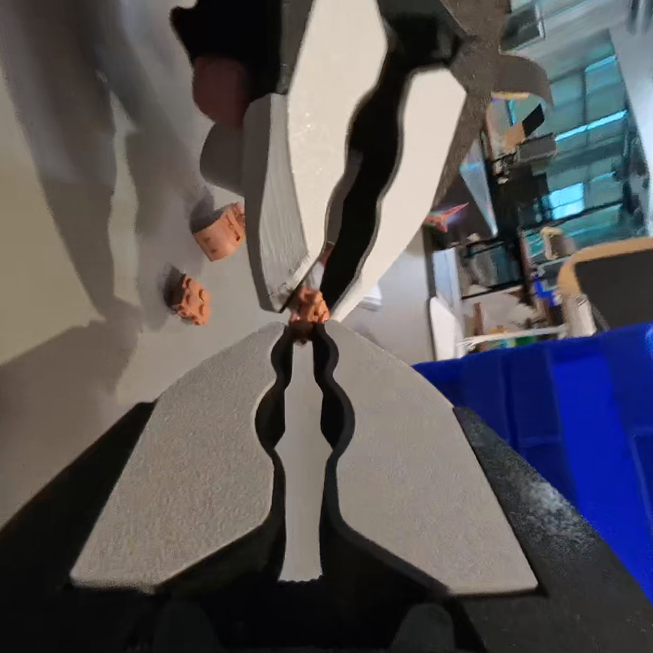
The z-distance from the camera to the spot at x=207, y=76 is 13.5 centimeters.
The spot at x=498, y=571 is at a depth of 6.5 centimeters.
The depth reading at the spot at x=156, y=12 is 23.2 centimeters.
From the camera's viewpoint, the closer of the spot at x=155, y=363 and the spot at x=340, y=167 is the spot at x=340, y=167.
